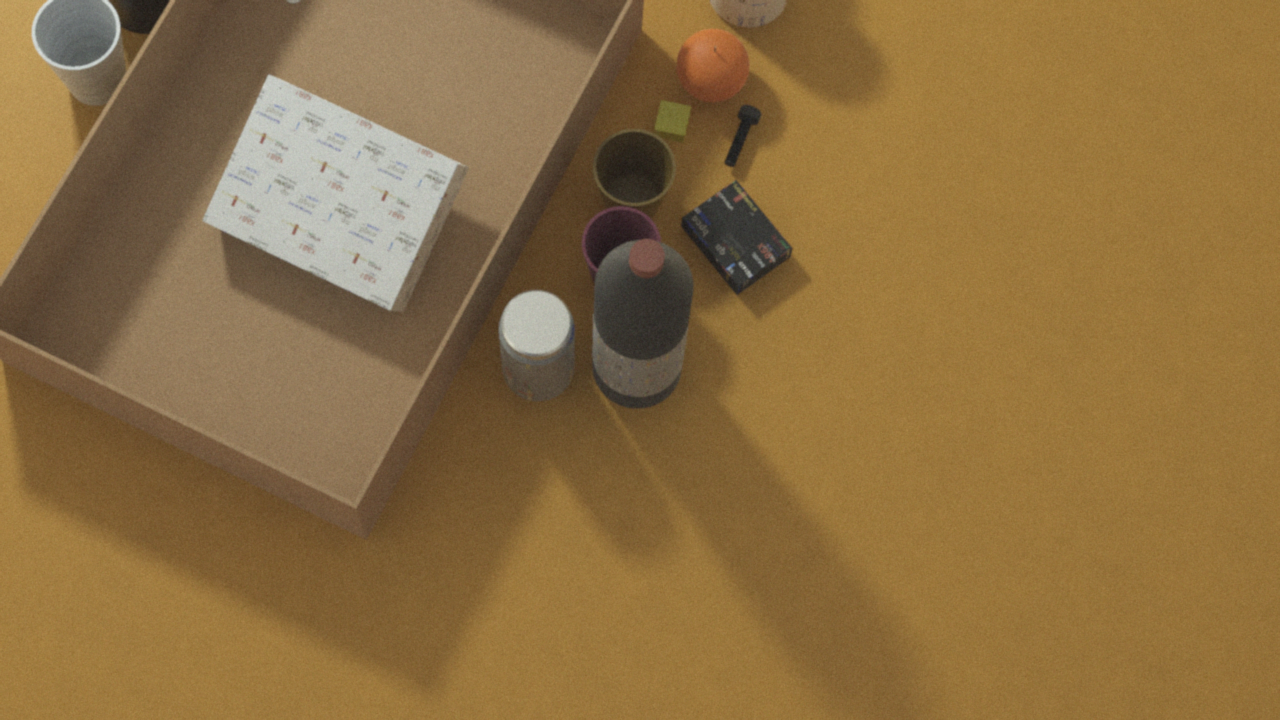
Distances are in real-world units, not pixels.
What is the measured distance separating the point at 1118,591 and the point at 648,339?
535 mm

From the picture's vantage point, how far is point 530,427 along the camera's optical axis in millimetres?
2345

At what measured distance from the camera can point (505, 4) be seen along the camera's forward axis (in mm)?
2480

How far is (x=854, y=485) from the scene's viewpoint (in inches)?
91.98

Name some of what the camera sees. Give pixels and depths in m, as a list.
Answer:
- bottle (640, 322): 2.124 m
- cup (82, 45): 2.430 m

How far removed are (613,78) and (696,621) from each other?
562 mm

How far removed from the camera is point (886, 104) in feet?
8.074

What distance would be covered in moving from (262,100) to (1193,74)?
0.946 metres

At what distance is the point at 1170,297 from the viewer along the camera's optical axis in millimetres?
2405

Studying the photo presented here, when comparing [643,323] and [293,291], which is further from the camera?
[293,291]

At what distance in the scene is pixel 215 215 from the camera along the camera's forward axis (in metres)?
2.341

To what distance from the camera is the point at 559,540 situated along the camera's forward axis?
2.311 m

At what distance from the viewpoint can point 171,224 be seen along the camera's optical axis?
7.858 feet

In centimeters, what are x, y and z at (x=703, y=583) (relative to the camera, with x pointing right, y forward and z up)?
(6.1, 230.2, -21.3)

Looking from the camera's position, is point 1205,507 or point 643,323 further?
point 1205,507

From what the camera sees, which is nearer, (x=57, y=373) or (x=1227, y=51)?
(x=57, y=373)

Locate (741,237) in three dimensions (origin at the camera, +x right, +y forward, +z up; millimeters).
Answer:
(100, 2383, 121)

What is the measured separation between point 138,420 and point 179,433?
0.197 ft
